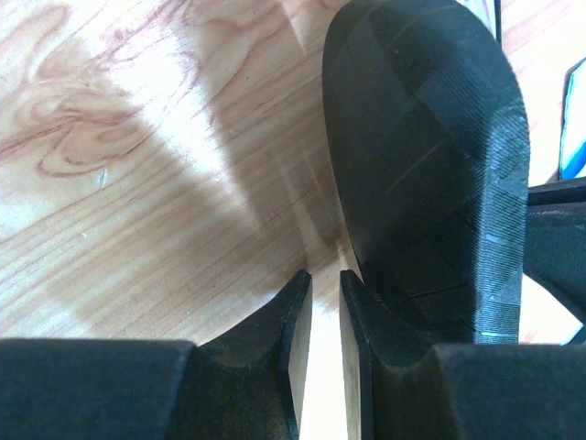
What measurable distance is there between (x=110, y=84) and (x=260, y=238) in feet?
0.208

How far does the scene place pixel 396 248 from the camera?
0.356 feet

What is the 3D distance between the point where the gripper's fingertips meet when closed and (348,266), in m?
0.018

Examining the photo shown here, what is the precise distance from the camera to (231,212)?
0.126 metres

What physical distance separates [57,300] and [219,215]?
0.160ft

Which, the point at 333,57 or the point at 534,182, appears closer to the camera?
the point at 333,57

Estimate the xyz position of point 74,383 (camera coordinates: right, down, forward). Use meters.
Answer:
(-0.018, 0.013, 0.033)

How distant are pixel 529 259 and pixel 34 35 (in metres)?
0.146

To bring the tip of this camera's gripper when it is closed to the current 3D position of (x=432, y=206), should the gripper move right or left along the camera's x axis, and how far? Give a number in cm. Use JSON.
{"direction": "right", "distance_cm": 2.1}

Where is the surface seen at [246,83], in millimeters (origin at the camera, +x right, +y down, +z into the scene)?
(-13, -38, 113)

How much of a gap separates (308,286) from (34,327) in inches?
3.03

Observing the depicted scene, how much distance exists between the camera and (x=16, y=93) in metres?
0.090

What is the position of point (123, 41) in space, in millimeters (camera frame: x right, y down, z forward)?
(-39, -42, 95)

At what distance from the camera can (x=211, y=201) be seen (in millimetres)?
122

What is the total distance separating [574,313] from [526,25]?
12.3 centimetres

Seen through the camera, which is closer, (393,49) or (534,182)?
(393,49)

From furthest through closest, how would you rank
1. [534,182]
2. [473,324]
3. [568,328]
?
[568,328], [534,182], [473,324]

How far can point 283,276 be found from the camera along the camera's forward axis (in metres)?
0.147

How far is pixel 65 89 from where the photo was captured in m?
0.094

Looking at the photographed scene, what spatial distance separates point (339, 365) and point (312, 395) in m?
0.019

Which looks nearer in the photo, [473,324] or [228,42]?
[473,324]

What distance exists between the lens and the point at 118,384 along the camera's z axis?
33 millimetres

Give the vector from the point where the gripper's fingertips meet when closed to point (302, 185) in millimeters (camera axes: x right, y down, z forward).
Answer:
(-8, -32, -12)

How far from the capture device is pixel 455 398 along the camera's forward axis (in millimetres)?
30

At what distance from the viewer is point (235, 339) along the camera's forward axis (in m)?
0.082

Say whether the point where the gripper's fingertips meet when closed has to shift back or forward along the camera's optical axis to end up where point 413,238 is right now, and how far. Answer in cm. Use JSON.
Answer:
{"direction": "back", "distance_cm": 4.9}

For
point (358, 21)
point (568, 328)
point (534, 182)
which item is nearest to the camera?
point (358, 21)
